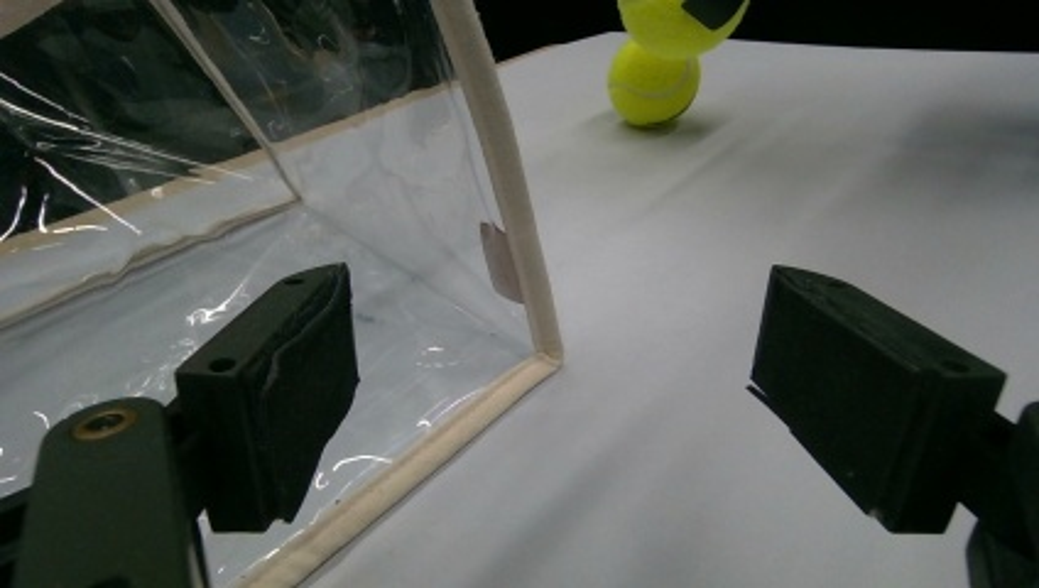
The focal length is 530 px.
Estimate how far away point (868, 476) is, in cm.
7.8
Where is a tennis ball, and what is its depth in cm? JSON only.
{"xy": [650, 82], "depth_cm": 36.8}
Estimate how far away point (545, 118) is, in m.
0.450
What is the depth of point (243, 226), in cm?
33.9
